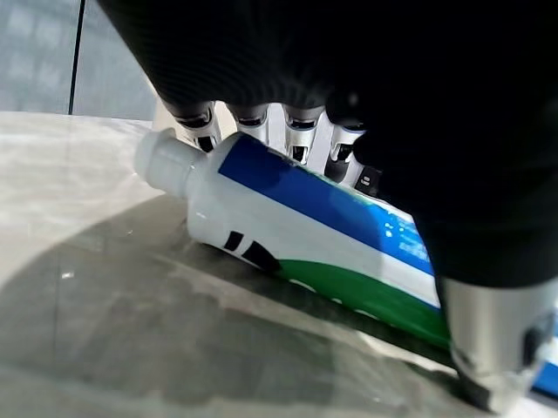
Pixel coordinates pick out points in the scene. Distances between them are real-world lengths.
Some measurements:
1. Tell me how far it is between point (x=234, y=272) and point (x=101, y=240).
I get 5.5 centimetres.
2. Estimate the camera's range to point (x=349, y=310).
It's roughly 14.0 centimetres from the lens.
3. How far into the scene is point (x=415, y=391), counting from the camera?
I'd say 10.9 centimetres.
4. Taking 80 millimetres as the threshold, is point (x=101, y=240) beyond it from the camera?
Yes
